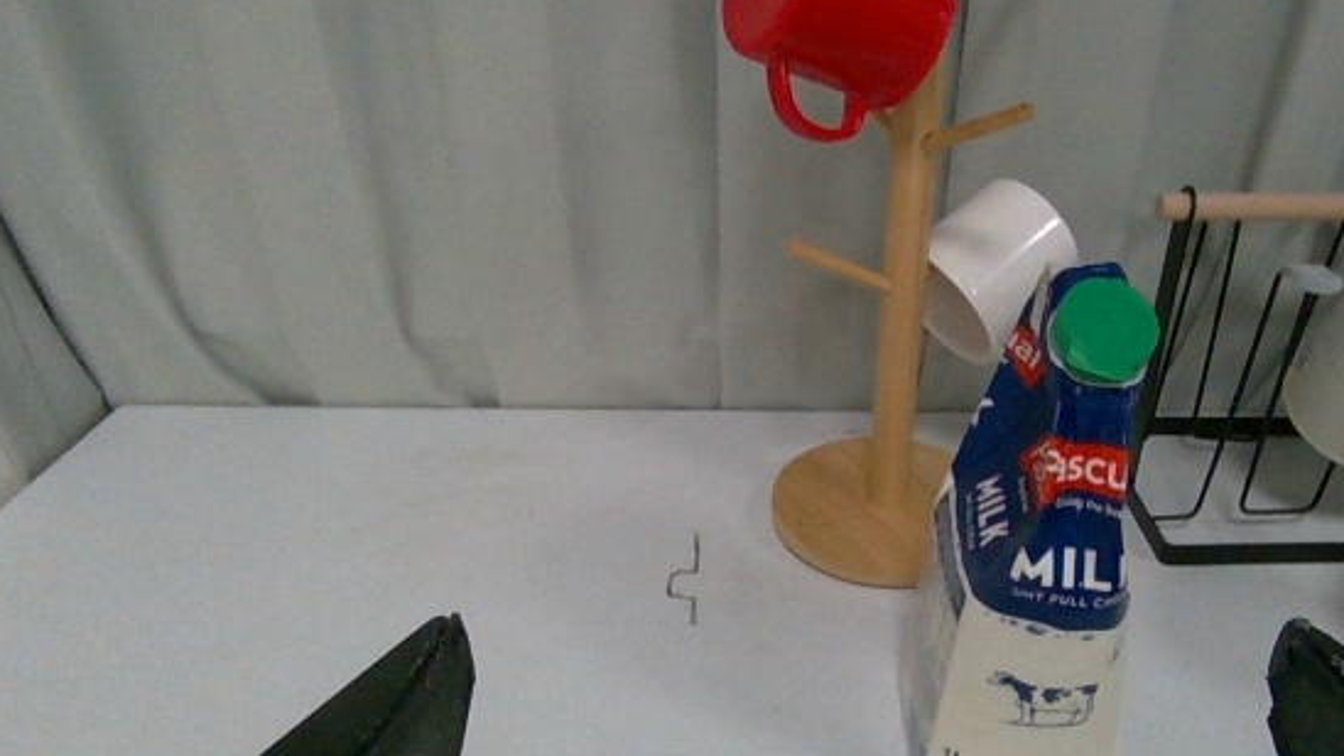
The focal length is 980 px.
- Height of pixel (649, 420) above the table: 0.0 inches
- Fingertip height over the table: 10.0 inches
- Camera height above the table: 12.7 inches
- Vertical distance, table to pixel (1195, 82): 8.5 inches
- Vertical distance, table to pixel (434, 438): 0.0 inches
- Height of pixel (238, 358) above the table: 1.6 inches
